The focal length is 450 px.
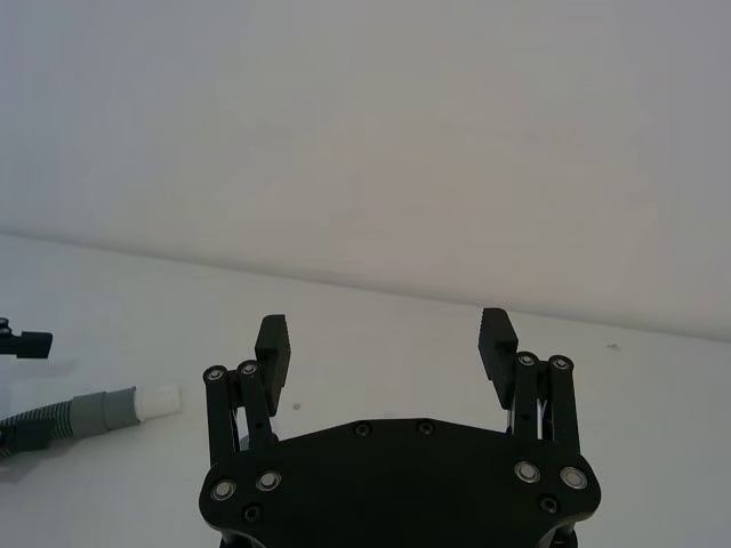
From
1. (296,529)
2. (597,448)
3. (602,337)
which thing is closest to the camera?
(296,529)

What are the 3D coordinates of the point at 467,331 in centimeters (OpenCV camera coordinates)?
(10.5, 5.7, 44.5)

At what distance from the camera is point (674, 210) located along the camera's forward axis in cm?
40.4

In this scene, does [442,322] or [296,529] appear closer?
[296,529]

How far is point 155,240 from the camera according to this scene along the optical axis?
0.537 metres

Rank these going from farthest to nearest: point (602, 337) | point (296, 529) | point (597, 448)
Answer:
point (602, 337)
point (597, 448)
point (296, 529)

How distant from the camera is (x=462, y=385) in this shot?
38.1 cm

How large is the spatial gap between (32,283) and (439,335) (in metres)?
0.432

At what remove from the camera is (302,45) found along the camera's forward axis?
1.283 feet

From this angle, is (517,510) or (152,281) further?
(152,281)

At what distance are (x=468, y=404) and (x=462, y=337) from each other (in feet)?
0.298

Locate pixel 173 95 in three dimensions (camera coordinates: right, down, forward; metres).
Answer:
(-0.186, -0.177, 0.441)

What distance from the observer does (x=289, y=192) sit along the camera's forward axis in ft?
1.516

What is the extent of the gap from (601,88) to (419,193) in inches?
6.85

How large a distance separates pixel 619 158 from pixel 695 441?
23.1 centimetres

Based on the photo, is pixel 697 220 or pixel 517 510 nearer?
pixel 517 510

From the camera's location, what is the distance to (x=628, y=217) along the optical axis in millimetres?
415

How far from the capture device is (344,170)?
0.437m

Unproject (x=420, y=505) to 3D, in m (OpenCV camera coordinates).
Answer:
(0.013, 0.049, 0.096)

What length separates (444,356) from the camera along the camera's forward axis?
414 millimetres

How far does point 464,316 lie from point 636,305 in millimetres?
183

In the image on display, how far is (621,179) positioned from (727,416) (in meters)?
0.204

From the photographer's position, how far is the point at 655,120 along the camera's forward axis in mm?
369
